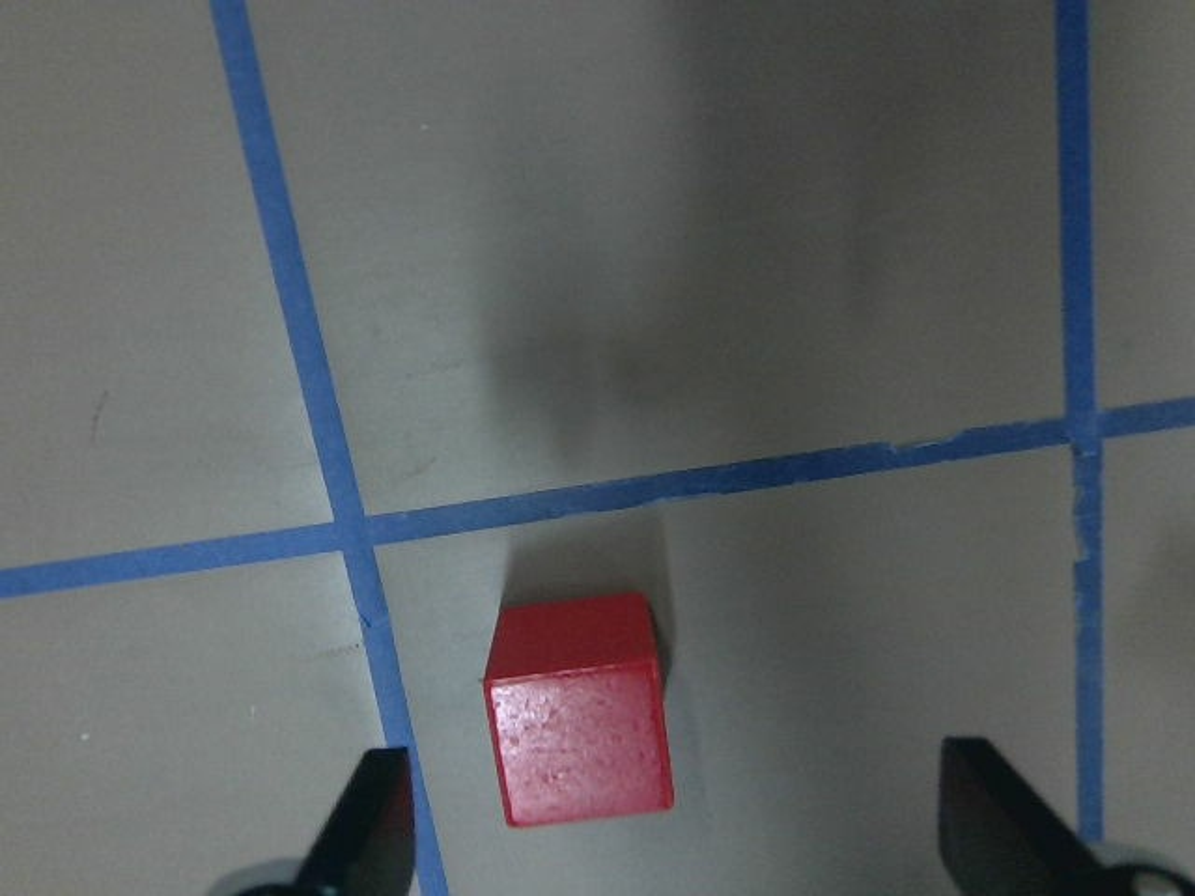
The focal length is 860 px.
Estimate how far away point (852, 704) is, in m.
0.280
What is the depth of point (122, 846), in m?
0.286
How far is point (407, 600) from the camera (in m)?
0.267
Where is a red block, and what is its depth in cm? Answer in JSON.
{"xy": [574, 695], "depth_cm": 22.3}
